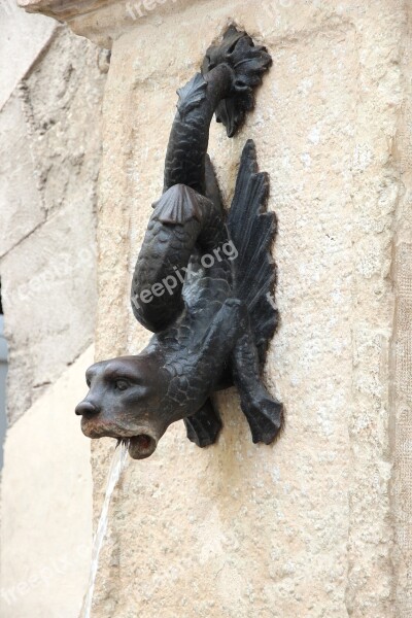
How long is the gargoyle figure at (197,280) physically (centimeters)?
58.0 centimeters

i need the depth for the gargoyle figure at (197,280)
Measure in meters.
2.431 meters

